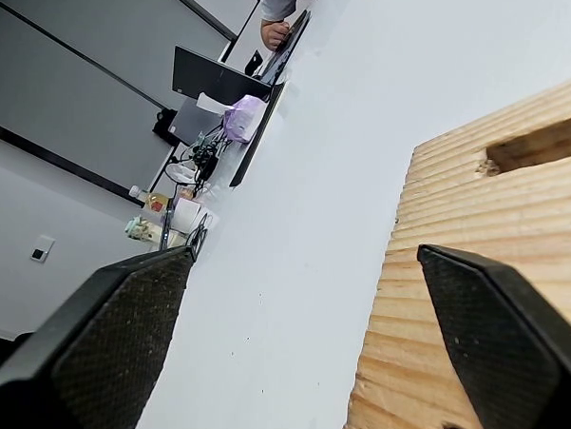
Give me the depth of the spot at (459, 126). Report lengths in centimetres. Around 15.9 cm
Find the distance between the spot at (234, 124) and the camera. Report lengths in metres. Around 0.698 m
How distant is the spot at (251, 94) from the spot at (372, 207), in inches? Around 28.7 in
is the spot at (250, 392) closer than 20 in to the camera Yes
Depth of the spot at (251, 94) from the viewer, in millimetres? Around 824 mm
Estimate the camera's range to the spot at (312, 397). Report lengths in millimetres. Around 150 mm
